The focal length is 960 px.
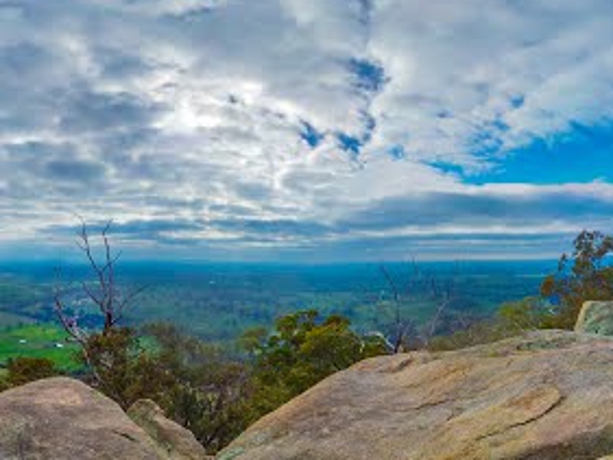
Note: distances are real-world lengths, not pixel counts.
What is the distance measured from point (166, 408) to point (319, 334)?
10.1 metres

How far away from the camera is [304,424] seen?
2177cm

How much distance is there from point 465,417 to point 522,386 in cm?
142

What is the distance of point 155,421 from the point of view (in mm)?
19740

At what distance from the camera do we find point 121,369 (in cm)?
3854

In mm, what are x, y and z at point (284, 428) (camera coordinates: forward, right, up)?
(21926, -609, -4494)

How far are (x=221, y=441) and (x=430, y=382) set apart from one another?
15948mm

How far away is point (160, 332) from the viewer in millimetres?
50061

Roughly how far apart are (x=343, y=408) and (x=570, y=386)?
189 inches

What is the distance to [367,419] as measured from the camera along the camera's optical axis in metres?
21.3

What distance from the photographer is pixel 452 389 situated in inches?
868

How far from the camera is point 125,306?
124ft

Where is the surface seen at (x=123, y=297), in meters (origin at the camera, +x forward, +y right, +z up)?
(39.63, -7.78, -2.86)

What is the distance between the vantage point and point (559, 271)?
76.6 meters

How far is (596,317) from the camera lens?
55.4m

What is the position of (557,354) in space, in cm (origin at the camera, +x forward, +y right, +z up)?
(2218, 504, -269)
